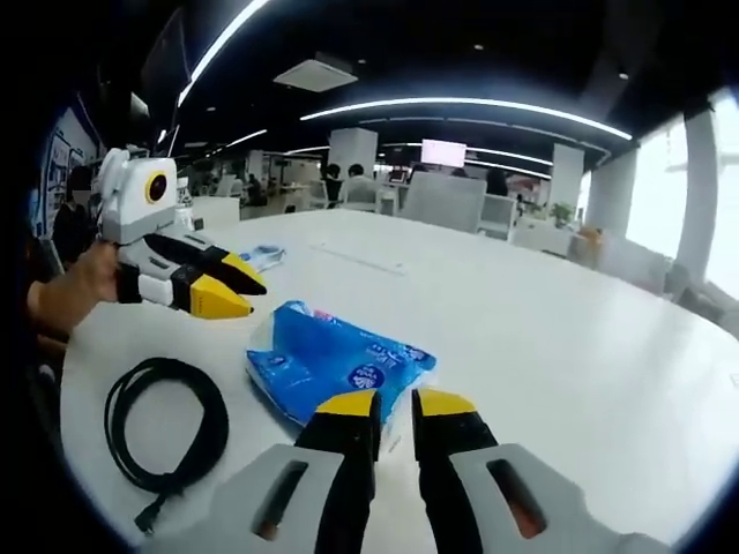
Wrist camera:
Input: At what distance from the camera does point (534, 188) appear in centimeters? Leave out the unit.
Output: 435
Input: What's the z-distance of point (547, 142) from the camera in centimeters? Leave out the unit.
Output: 390
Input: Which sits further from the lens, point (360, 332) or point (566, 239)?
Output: point (566, 239)
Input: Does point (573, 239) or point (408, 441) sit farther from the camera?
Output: point (573, 239)
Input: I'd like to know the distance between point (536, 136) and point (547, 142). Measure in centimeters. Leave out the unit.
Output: 29
